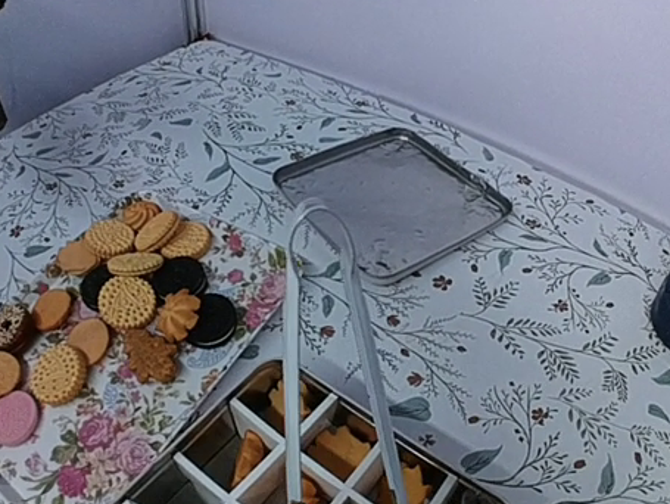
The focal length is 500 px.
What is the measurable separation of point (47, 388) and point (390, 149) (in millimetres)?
425

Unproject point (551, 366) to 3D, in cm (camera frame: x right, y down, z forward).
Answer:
(16.8, 8.9, 35.9)

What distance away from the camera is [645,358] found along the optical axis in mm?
360

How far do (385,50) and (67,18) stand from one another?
501 millimetres

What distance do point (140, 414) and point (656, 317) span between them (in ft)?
1.402

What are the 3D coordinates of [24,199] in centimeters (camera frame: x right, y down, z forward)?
(-35.9, -6.1, 50.2)

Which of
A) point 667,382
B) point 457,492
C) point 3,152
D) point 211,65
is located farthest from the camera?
point 211,65

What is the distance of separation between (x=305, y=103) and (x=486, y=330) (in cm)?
39.6

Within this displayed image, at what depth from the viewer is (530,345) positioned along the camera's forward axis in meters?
0.374

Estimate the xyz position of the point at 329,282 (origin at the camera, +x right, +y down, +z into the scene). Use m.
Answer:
(-0.005, 0.025, 0.422)

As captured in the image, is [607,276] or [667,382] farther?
[607,276]

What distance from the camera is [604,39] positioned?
442 millimetres

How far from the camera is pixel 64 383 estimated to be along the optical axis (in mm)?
325

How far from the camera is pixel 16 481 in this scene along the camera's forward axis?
282mm

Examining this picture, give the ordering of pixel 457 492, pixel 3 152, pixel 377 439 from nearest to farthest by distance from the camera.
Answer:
pixel 457 492 → pixel 377 439 → pixel 3 152

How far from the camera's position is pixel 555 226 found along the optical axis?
1.563 feet

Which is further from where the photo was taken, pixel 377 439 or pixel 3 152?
pixel 3 152

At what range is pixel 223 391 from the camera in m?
0.345

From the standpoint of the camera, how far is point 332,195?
50.0 cm

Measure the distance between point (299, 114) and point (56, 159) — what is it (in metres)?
0.314

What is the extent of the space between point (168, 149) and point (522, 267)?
41.2 centimetres

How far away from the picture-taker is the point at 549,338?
1.242 ft

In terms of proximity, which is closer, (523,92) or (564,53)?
(564,53)
